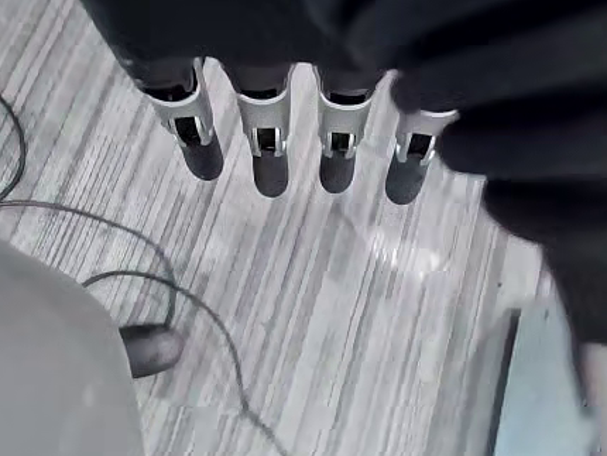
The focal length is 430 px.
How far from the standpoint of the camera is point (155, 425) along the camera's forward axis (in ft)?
1.86

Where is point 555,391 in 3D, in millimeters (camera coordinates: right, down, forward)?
(451, 293, 708)

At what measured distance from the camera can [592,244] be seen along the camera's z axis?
79 mm

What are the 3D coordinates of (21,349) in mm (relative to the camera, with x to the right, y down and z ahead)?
(-110, 48, 175)

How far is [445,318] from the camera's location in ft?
2.40

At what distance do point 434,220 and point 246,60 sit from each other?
2.331 feet

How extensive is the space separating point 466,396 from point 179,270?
529mm

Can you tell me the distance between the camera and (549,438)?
0.68 metres

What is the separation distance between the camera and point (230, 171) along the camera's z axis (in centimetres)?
66.9

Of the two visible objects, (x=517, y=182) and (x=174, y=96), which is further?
(x=174, y=96)

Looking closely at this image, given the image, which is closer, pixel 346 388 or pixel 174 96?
pixel 174 96

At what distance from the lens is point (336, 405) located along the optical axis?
643 millimetres

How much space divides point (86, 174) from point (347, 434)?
1.739 feet

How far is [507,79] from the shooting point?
0.06 m

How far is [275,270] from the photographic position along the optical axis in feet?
2.16

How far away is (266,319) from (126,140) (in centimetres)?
31.9

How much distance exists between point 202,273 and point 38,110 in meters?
0.29

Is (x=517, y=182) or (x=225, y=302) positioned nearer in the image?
(x=517, y=182)

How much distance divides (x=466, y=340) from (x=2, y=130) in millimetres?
760

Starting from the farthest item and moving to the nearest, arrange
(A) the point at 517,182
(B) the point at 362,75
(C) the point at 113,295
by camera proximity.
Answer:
(C) the point at 113,295
(B) the point at 362,75
(A) the point at 517,182

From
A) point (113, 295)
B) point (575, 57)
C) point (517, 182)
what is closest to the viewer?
point (575, 57)

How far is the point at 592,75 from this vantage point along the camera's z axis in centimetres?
6.2

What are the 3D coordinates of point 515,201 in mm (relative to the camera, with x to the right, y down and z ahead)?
(46, -6, 90)
